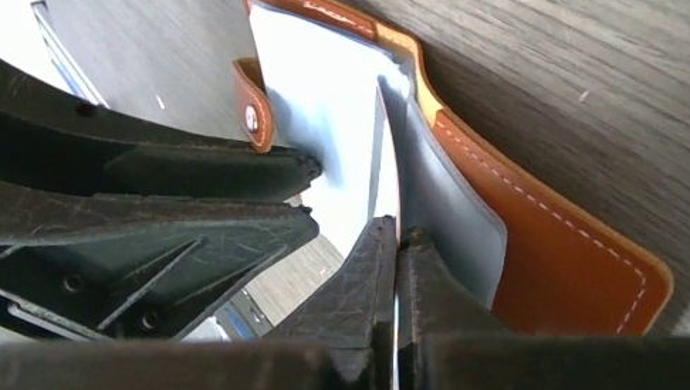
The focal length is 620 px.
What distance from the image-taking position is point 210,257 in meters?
0.209

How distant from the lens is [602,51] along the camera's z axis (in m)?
0.106

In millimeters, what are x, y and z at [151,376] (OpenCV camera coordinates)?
(-10, 10, 35)

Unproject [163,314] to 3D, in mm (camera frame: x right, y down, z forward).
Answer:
(-63, 41, 226)

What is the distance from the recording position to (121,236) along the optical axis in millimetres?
192

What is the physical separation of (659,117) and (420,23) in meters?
0.065

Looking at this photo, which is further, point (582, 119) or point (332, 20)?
point (332, 20)

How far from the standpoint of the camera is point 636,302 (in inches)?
4.53

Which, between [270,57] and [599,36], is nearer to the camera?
[599,36]

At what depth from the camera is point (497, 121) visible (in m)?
0.139

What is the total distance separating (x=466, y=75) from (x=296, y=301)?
22.0 cm

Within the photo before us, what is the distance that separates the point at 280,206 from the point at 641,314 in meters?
0.117

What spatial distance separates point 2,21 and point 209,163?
0.628 metres

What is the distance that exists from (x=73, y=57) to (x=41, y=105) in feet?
1.543

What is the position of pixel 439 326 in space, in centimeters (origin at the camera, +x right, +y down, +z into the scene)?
(1.3, 1.8, 8.4)

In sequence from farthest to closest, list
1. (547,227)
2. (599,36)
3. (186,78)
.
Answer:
(186,78), (547,227), (599,36)

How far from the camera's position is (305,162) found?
216 millimetres

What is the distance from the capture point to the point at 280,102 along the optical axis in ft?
0.673

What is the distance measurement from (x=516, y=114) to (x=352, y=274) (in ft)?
0.178

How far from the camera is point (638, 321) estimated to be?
116mm

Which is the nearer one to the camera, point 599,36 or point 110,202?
point 599,36

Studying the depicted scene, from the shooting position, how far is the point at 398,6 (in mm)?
153

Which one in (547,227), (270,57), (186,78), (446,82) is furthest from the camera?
(186,78)
